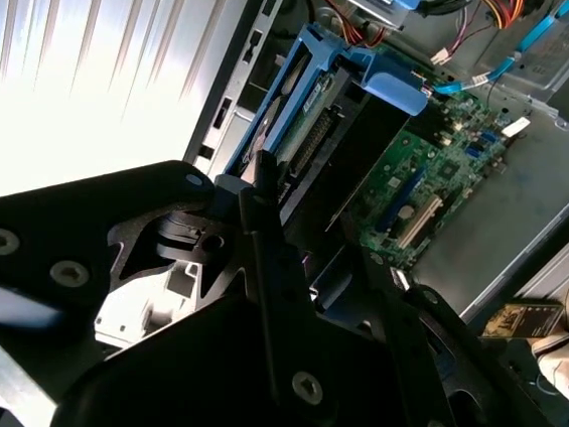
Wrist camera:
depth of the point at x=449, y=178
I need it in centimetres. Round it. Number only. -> 52
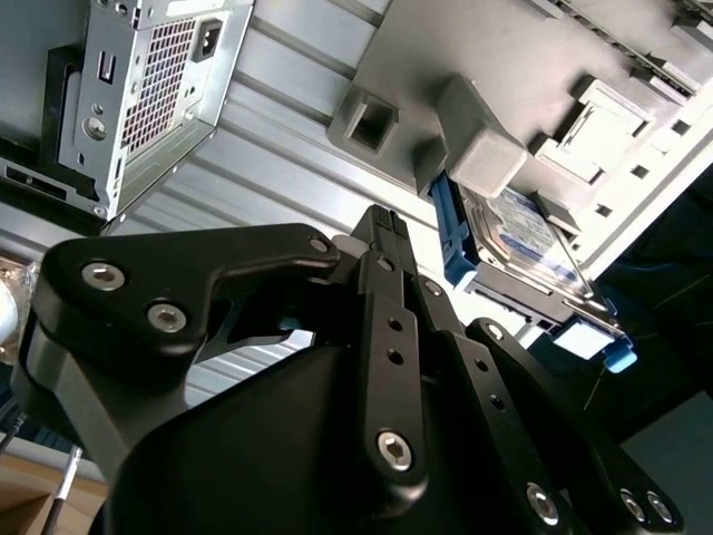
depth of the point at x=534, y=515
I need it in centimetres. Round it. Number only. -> 6
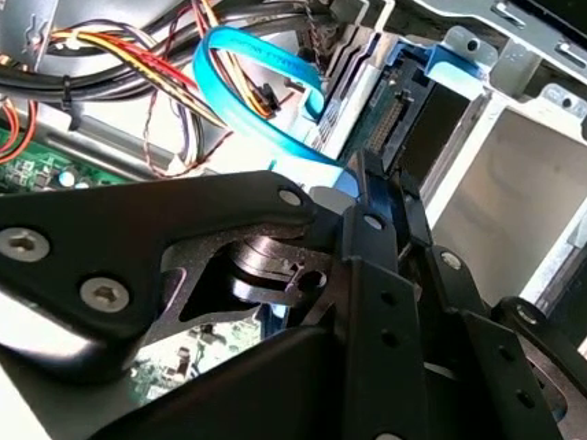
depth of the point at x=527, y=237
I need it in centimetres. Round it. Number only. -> 22
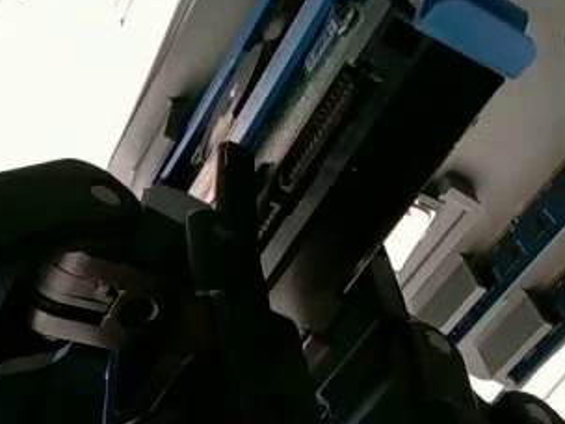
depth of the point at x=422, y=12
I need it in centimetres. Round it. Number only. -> 12
